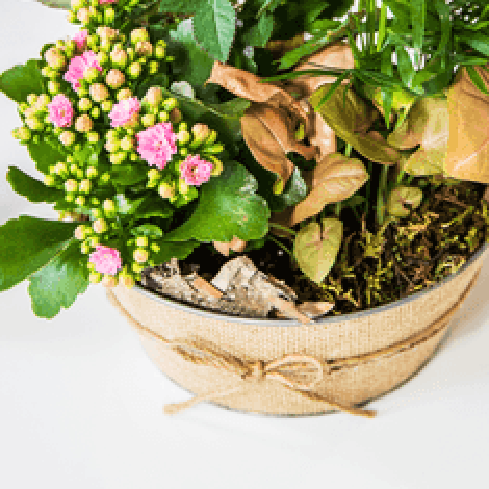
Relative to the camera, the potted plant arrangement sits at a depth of 860 mm.
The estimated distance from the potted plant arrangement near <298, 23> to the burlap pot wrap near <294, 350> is 158 mm.
